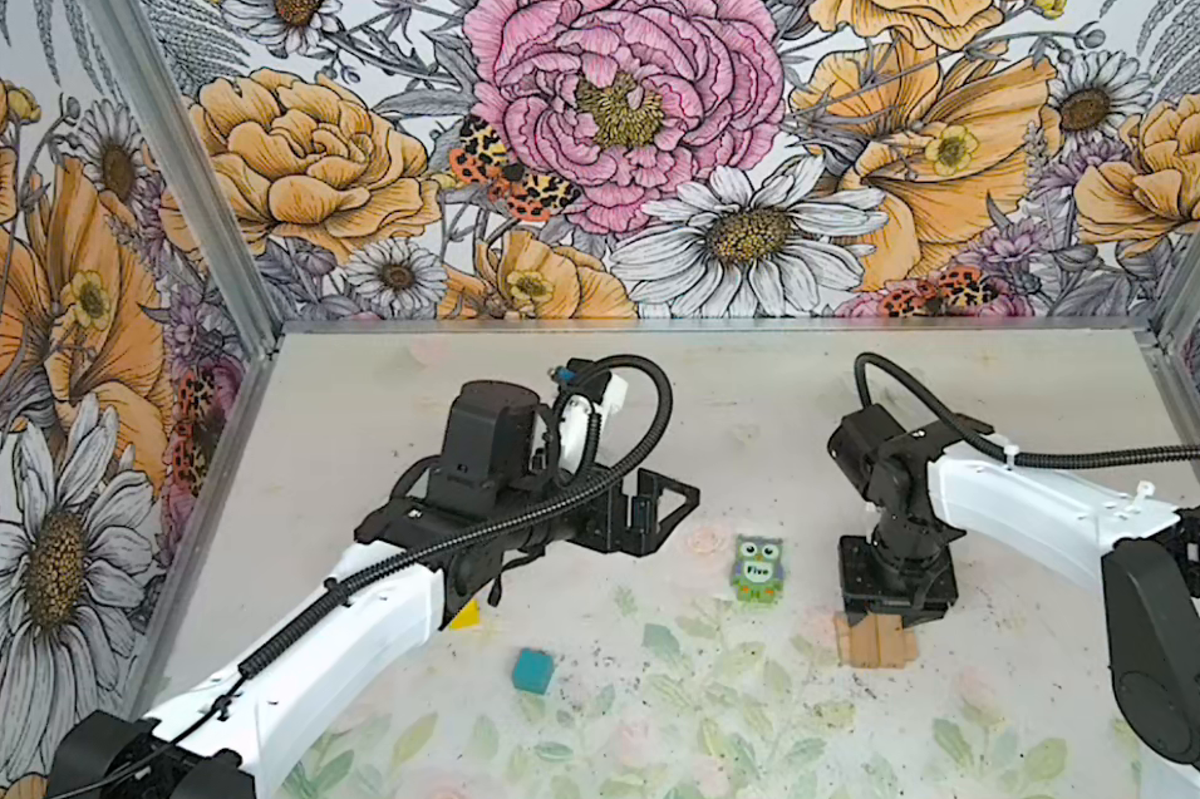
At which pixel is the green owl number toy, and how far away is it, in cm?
(756, 566), 99.6 cm
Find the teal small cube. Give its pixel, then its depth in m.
(531, 667), 0.941 m
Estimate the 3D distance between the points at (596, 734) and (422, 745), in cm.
16.3
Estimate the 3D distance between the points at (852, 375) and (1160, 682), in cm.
40.2
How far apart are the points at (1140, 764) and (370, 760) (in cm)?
65.2
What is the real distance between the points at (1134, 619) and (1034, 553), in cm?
10.3
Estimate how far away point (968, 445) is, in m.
0.679
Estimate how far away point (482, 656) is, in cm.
94.6
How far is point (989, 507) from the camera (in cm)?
65.6
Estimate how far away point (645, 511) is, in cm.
73.0
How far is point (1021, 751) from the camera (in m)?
0.887
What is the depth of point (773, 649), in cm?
95.7
